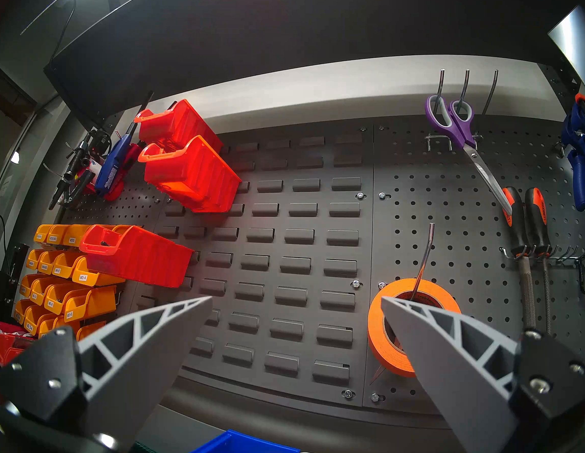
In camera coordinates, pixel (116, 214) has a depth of 597 mm.
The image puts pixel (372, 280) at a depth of 360 mm.
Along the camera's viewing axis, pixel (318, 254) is 400 mm out.
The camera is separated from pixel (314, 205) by 434 mm.
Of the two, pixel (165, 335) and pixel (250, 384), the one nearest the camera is pixel (165, 335).
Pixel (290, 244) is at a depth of 422 mm.
